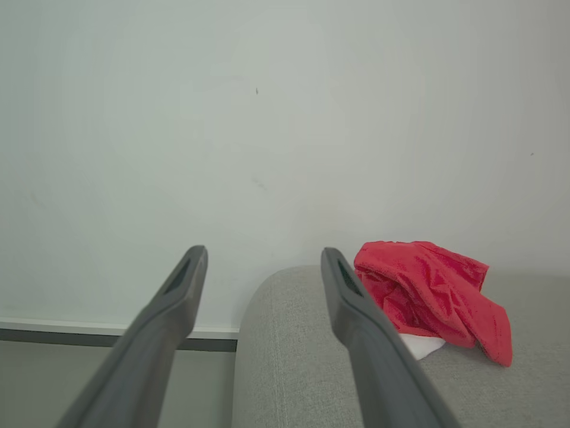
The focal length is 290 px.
Question: Can you tell how far pixel (x=168, y=168) is from the camera, in mm? Return JSON.
Answer: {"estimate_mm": 527}

Question: Can you tell how far pixel (x=74, y=330) is from the camera, in mm? Return JSON.
Answer: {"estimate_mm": 617}

Question: Can you tell how far pixel (x=398, y=97) is from the camera, in mm? Return JSON.
Answer: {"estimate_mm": 530}

Question: Can you tell how far pixel (x=108, y=339) is from the camera, in mm? Return JSON.
Answer: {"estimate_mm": 636}

